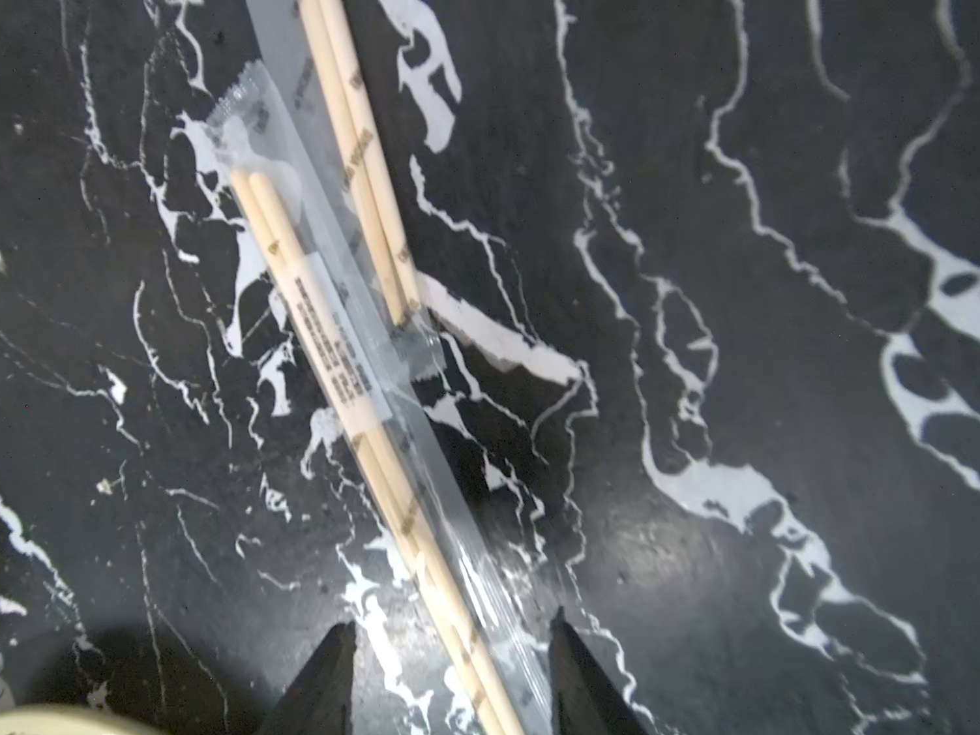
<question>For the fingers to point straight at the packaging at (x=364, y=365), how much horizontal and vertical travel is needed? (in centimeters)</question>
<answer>left: 2.9 centimetres, up: 4.3 centimetres</answer>
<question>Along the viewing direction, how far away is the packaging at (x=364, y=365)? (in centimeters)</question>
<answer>11.5 centimetres</answer>
